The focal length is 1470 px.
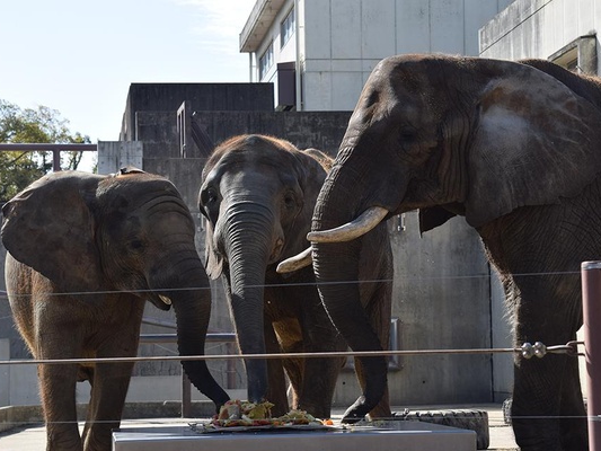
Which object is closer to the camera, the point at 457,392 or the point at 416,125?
the point at 416,125

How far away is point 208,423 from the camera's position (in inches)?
285

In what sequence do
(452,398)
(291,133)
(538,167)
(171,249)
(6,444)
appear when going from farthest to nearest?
(291,133), (452,398), (6,444), (171,249), (538,167)

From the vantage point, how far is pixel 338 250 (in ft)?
26.4

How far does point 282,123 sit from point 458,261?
606 centimetres

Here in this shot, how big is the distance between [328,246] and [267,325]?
1893 millimetres

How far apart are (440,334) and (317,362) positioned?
28.3 ft

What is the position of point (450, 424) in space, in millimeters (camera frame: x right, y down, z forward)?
(987, 1310, 9661)

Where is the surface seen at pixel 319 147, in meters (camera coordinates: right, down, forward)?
(0.30, -1.21, 22.74)

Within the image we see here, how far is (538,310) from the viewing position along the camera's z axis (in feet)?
24.3

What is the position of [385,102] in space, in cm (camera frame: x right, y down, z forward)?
(45, -66, 780)

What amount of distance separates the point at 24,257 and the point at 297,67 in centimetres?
2235

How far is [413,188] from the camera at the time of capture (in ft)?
26.0

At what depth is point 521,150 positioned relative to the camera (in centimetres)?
767

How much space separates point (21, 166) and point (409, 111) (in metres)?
27.7

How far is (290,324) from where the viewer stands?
390 inches

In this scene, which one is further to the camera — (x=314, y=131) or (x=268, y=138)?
(x=314, y=131)

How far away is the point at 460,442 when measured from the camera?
21.2ft

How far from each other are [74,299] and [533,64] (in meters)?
3.13

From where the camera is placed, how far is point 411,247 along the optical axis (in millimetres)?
17913

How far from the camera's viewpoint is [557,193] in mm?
7592

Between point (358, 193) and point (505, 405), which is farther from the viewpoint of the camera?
point (505, 405)

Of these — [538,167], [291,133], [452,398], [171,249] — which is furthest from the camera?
[291,133]
